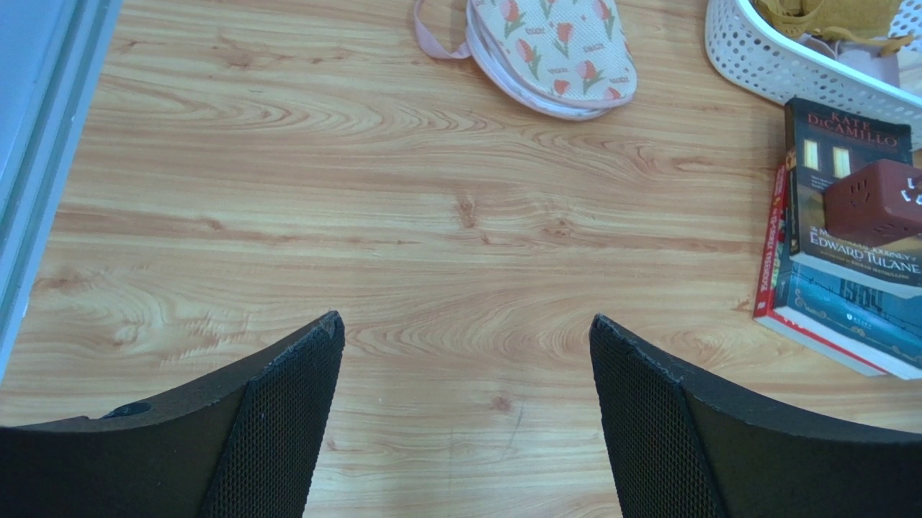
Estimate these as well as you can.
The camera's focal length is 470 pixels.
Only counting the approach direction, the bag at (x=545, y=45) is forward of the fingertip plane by 16 inches.
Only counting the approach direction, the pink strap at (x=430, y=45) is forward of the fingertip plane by 16 inches.
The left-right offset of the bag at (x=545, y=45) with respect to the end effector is 3 inches to the right.
